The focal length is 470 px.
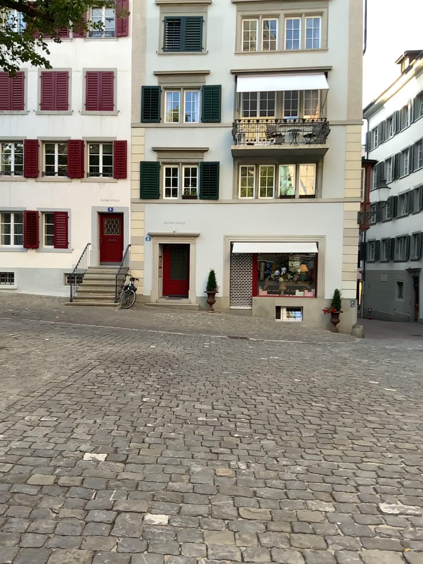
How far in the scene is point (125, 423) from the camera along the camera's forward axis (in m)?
3.91

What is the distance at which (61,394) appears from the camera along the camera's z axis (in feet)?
14.8

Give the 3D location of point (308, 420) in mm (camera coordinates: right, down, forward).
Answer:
(906, 1343, 4348)

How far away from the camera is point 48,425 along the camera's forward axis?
12.2 feet

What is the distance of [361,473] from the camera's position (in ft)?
10.5

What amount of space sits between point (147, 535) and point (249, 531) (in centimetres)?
51

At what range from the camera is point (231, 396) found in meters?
4.96

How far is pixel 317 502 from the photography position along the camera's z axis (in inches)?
108

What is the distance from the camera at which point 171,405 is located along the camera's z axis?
4500 millimetres

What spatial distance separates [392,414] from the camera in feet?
15.5

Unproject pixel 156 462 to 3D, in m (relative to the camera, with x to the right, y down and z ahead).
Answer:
(-0.37, 1.26, 3.17)

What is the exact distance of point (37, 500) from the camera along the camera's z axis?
8.48ft

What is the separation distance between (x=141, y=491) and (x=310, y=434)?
1759mm

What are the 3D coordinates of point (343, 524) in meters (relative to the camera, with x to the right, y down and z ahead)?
(0.72, 1.34, 2.53)
